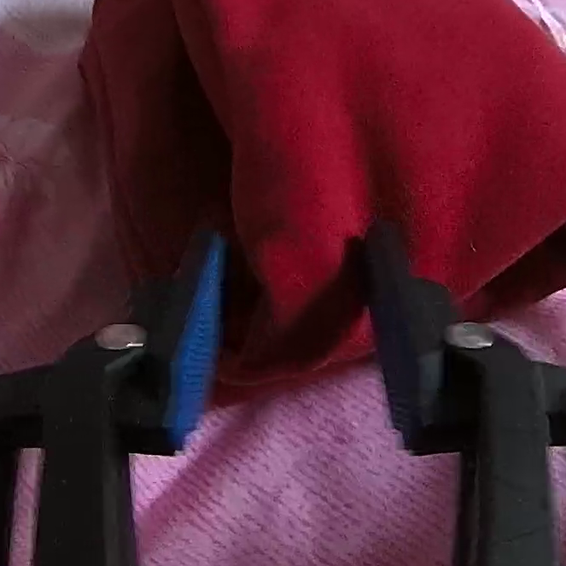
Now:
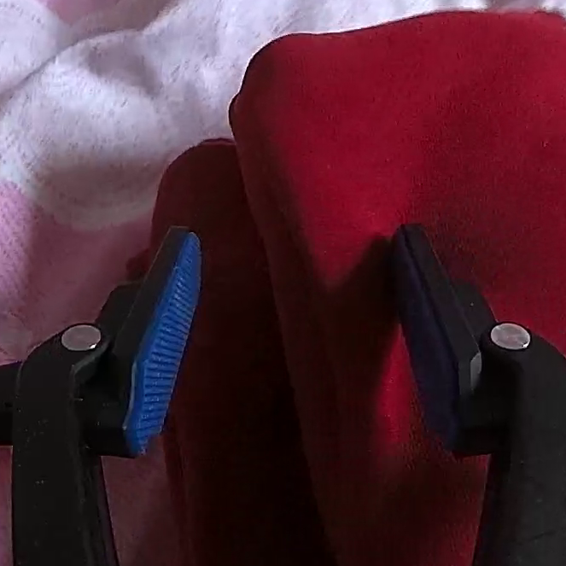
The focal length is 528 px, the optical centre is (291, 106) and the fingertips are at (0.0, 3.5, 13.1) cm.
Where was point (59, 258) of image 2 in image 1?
[30, 67]
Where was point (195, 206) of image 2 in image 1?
out of view
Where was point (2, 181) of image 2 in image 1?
out of view
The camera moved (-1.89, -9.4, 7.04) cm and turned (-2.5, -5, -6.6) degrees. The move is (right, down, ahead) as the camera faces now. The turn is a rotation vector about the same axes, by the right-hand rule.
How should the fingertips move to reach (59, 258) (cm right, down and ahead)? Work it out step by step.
Match in image 1: (30, 67)
Lens distortion: too large to triangulate
Estimated depth ≈ 16.6 cm
Right of the camera ≈ -8.1 cm
Down from the camera ≈ 5.3 cm
From the fingertips = (right, down, depth) − fingertips = (-8.1, 5.3, 16.6) − (0.0, 3.5, 13.1) = (-8.1, 1.8, 3.5) cm
Between the fingers? no
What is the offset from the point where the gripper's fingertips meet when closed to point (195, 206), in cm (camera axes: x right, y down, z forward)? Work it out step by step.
Match in image 1: out of view, so can't triangulate
Estimated depth ≈ 14.1 cm
Right of the camera = (x − centre x) × depth / focal length = (195 − 291) × 14.1 / 528 = -2.6 cm
Down from the camera = (y − centre y) × depth / focal length = (206 − 106) × 14.1 / 528 = 2.7 cm
From the fingertips = (right, down, depth) − fingertips = (-2.6, 2.7, 14.1) − (0.0, 3.5, 13.1) = (-2.6, -0.8, 1.0) cm
Between the fingers? maybe
